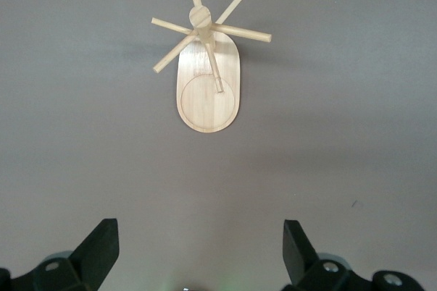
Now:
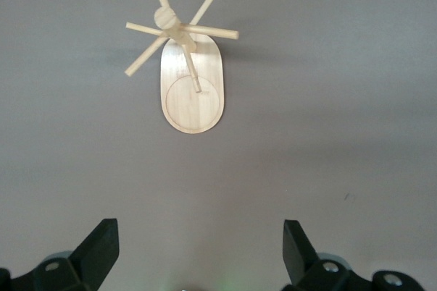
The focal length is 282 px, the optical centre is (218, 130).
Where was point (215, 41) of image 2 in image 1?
[235, 42]
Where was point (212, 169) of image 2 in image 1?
[222, 169]
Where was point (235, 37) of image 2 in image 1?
[268, 40]
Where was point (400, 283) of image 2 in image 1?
on the gripper
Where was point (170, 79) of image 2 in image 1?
[187, 77]
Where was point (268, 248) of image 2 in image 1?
[273, 251]
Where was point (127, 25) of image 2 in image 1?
[153, 21]
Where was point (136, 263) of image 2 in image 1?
[140, 258]
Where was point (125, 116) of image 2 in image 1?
[139, 112]
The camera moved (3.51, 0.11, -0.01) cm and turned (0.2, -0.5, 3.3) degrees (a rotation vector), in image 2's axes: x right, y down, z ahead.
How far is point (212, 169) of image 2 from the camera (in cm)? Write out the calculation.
In image 1: (222, 169)
Lens distortion: small
With the camera's turn undone = (222, 169) rotated by (-0.2, 0.5, -3.3) degrees = (227, 170)
Disparity in x = 227 - 212 = 15 px
Pixels from centre = 227 - 218 = 9 px
Depth = (focal length * move right - pixels from centre * move ahead) / disparity = (282 * 3.51 - 9 * (-0.01)) / 15 = (989.82 - (-0.09)) / 15 = 989.91 / 15 = 66.0 cm
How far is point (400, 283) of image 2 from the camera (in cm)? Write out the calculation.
In image 1: it moves with the camera, so can't triangulate
Depth ≈ 9.3 cm
